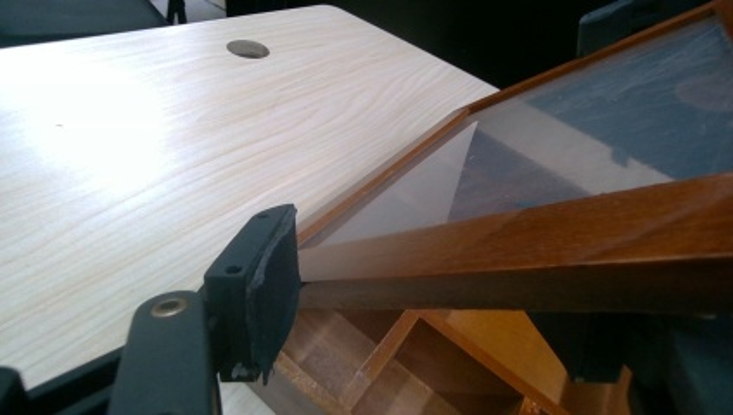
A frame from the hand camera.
Prompt: Work out which of the spot at (85, 161) and the spot at (301, 47) is closer to the camera. Tell me briefly.
Response: The spot at (85, 161) is in front.

Prompt: Report the depth value at the spot at (325, 165). Tell me briefly.
Response: 33.1 centimeters.

Prompt: Please tell me the depth of the spot at (182, 135) as seen from the camera. Tell me briefly.
Response: Around 31.4 centimeters.

